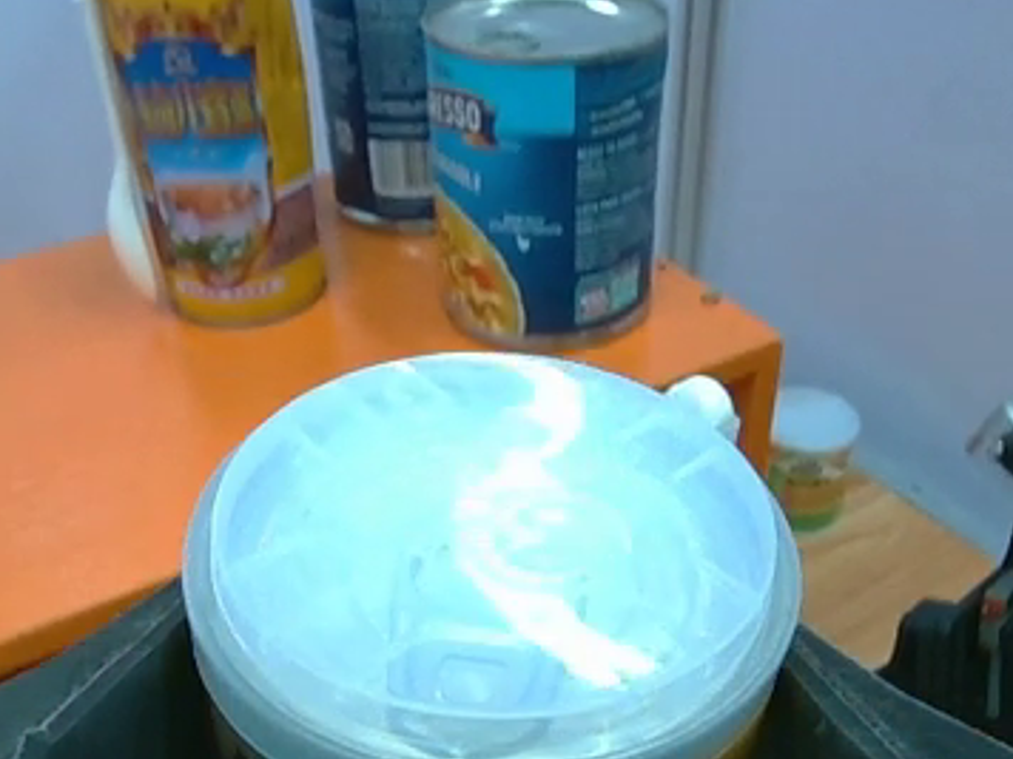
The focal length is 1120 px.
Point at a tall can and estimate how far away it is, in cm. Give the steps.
Pixel: (493, 584)
Endpoints: (220, 749), (749, 749)
Span in the image = 749 - 220 = 529 px
Actual span ~ 5.3 cm
Depth = focal length * actual span / span in the image = 1120 * 5.3 / 529 = 11.2 cm
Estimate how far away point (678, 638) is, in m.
0.10
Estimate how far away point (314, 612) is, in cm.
10.6
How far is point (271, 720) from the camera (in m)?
0.10
